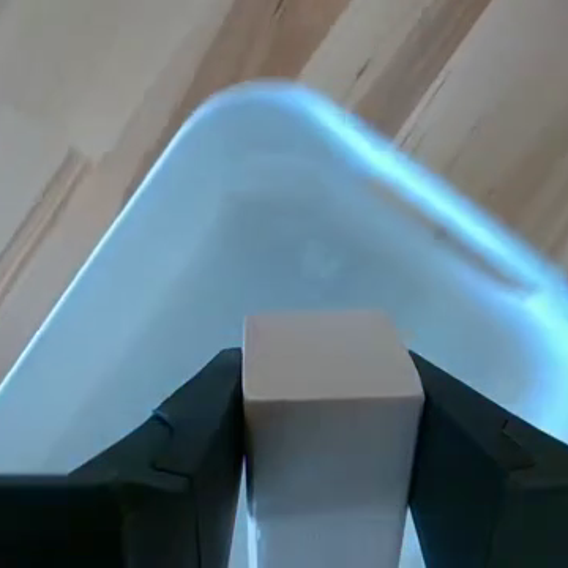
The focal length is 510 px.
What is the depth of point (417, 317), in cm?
20.1
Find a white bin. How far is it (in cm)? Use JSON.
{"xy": [286, 218], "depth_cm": 19.9}
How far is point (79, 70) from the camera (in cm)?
19.5
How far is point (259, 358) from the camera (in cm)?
9.1
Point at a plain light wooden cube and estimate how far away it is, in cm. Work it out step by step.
Position in the image: (330, 381)
Endpoints: (248, 439), (415, 439)
Apparent span = 415 - 248 = 167 px
Actual span: about 2.8 cm
Distance = focal length * actual span / apparent span = 510 * 2.8 / 167 = 8.6 cm
